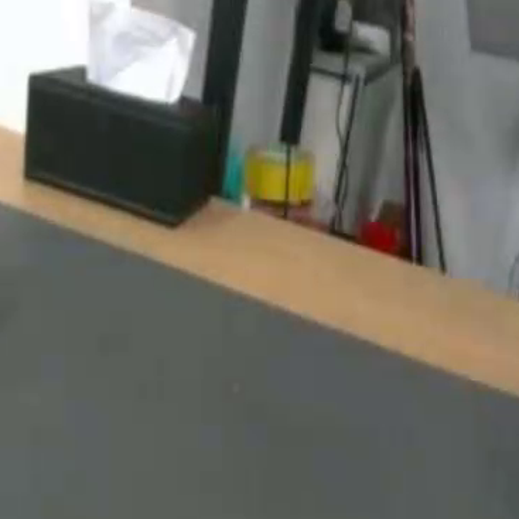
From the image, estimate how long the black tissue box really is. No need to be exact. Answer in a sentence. Taking its longest dimension, the black tissue box measures about 240 millimetres.
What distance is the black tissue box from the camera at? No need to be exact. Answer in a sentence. Relative to the camera, the black tissue box sits at a depth of 760 millimetres.
